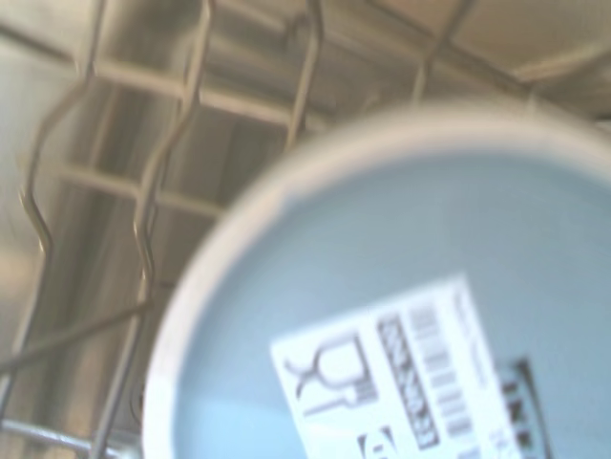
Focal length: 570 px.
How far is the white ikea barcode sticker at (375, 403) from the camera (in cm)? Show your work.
True span ≈ 2.6 cm
Opposite edges: (298, 428), (492, 366)
Span in pixels = √((492 - 298)² + (428 - 366)²) = 204 px
Distance from the camera = focal length · true span / span in pixels = 570 · 2.6 / 204 = 7.3 cm
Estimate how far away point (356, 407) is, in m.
0.073
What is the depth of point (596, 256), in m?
0.069
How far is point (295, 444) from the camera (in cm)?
7.4
